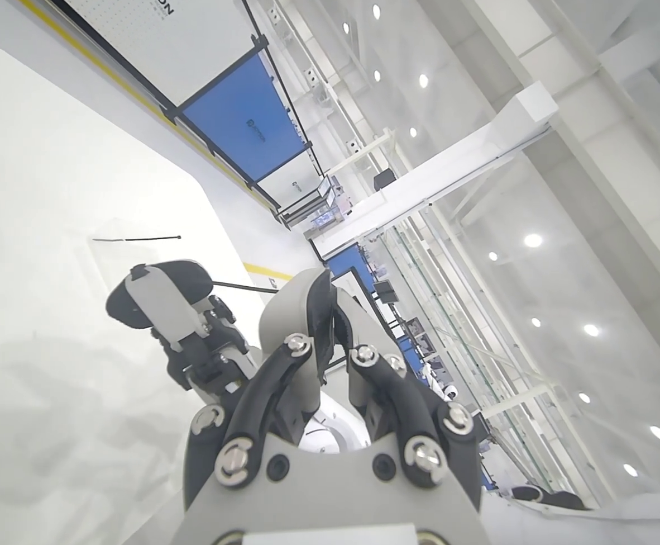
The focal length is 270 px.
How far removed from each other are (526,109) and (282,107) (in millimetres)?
2319

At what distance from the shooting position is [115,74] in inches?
58.91

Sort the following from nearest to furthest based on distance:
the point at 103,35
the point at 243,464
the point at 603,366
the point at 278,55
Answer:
the point at 243,464 → the point at 103,35 → the point at 603,366 → the point at 278,55

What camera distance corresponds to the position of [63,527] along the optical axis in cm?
14.9

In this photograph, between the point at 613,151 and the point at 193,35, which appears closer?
the point at 193,35

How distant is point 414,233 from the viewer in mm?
5141

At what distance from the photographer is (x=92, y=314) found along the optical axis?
0.26 metres

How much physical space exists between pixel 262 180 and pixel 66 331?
3.00 m

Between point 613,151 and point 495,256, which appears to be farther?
point 495,256

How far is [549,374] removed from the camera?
163.95 inches

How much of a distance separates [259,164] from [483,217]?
3531 mm

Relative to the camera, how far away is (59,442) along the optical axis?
0.18 metres

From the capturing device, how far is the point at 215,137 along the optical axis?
88.49 inches

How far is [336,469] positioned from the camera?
0.06 m

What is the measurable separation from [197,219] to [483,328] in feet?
18.25

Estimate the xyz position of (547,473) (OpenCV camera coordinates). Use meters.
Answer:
(3.835, 3.527, 4.111)

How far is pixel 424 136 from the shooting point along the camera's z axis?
171.77 inches

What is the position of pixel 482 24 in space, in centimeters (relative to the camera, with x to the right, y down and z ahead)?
(158.3, -258.7, 268.2)

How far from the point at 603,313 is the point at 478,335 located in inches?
81.01

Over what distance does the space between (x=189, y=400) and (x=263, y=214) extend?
2872 mm

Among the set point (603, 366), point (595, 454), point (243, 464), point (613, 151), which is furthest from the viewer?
point (595, 454)

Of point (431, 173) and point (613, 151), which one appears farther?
point (431, 173)

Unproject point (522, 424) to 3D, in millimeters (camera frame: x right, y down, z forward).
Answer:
(3424, 2694, 4305)
